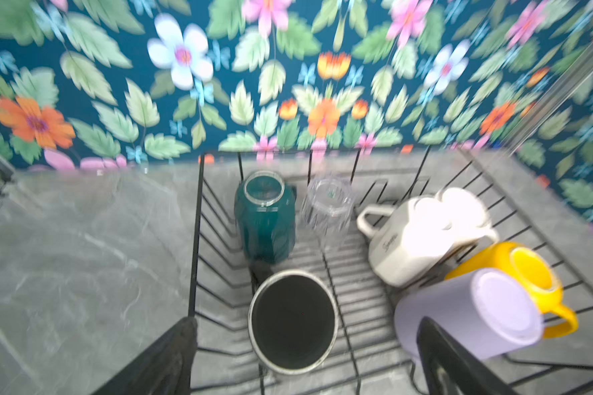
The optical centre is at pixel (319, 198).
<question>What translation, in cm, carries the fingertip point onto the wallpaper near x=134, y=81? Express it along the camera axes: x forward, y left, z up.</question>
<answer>(26.2, 27.4, 23.2)</answer>
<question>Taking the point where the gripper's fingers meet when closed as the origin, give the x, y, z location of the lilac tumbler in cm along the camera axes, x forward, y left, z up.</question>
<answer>(9.5, -14.7, -3.0)</answer>
